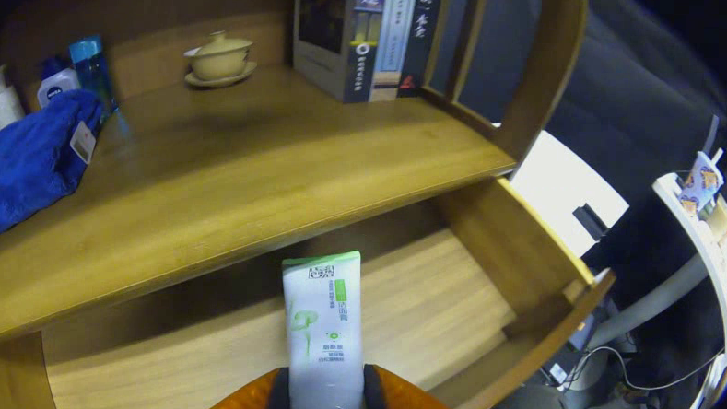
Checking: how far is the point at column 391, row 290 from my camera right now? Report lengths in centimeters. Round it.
28 centimetres
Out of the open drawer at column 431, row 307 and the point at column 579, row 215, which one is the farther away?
the point at column 579, row 215
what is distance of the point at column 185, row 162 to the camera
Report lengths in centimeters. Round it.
20 centimetres
